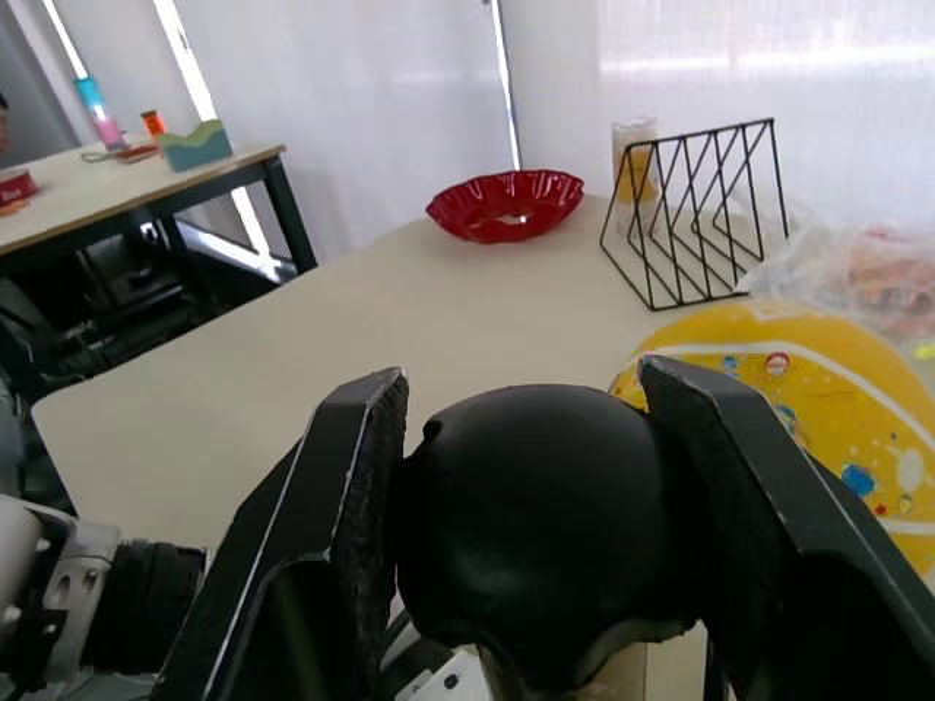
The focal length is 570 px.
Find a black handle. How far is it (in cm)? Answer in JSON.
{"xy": [535, 532], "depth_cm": 6.7}
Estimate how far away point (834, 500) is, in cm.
6.1
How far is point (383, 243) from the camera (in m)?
0.93
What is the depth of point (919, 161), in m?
0.64
